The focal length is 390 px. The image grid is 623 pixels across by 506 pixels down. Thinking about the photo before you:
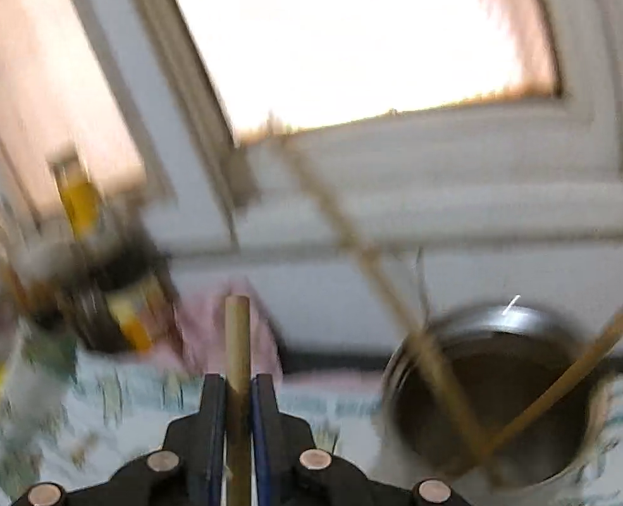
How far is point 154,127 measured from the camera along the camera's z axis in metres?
0.295

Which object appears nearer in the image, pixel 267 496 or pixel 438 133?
pixel 267 496

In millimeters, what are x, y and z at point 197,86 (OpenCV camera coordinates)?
(-103, -163, 339)

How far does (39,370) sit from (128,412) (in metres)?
0.107

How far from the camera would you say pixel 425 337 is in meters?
0.154

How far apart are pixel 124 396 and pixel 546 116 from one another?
43.7 cm

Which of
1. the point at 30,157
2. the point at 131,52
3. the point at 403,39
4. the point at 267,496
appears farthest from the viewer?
the point at 30,157

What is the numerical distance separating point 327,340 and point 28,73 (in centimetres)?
48.1

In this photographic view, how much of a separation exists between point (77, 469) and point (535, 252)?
1.339 feet

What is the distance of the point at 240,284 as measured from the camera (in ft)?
1.129

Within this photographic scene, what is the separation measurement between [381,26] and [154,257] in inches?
12.18

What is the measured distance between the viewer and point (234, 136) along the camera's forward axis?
0.386m

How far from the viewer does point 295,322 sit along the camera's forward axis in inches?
13.55

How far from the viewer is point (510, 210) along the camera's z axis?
0.243 metres

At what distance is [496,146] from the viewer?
0.903 feet

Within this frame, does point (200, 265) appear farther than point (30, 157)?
No

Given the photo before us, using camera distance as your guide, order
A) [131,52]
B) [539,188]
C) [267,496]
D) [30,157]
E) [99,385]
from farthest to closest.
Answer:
[30,157] > [99,385] > [131,52] > [539,188] > [267,496]

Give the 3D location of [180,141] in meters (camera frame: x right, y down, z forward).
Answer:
(-0.104, -0.093, 0.296)

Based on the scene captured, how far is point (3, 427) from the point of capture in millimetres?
260

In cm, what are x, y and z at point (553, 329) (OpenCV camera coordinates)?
(10.4, 2.9, 13.8)

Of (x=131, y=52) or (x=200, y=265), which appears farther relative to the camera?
(x=200, y=265)

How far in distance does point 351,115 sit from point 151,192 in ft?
0.702

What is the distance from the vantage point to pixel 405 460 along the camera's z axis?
0.364 ft
